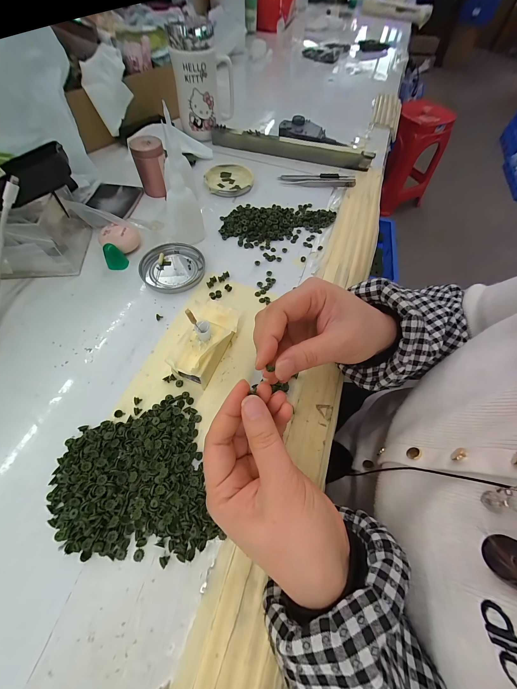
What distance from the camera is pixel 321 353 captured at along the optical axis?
0.173m

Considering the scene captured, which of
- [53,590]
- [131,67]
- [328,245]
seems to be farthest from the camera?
[131,67]

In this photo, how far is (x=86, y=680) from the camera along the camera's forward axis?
151mm

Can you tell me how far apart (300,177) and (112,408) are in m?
0.451

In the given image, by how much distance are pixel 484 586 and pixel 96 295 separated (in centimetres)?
39.8

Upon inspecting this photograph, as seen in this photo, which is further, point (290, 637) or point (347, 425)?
point (347, 425)

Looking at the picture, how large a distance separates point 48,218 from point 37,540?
0.314 metres

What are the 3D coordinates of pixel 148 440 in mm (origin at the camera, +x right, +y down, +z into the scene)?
(-92, 80, 204)

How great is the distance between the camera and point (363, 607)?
121mm

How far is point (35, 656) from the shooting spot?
0.155m

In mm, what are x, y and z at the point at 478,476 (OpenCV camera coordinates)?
(138, 83, 155)

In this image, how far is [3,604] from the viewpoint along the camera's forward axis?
0.166 metres

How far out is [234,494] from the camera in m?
0.152

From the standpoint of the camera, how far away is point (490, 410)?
0.170 m

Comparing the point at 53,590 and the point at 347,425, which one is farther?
the point at 347,425

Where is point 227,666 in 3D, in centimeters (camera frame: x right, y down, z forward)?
(-2.0, 20.0, 15.2)

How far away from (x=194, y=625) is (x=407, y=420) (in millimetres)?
224

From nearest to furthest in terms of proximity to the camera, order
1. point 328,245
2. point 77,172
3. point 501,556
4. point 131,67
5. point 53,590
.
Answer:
1. point 501,556
2. point 53,590
3. point 328,245
4. point 77,172
5. point 131,67

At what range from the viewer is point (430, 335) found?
0.761 ft

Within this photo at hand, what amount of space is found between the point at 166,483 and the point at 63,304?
9.30 inches

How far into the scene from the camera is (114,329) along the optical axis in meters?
0.272

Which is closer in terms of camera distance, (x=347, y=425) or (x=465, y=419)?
(x=465, y=419)

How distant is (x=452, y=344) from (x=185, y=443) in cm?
27.8
